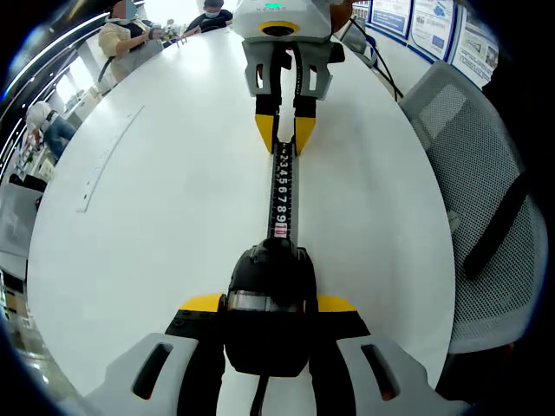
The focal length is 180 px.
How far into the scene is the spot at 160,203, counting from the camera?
19.8 centimeters.
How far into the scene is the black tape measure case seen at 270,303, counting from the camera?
7.7 centimeters.
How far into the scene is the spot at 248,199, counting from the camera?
19.1 centimeters.
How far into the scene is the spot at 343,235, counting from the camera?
17.0 centimeters.
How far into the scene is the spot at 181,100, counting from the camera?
30.0 centimeters.
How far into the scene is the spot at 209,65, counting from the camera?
38.4 centimeters.
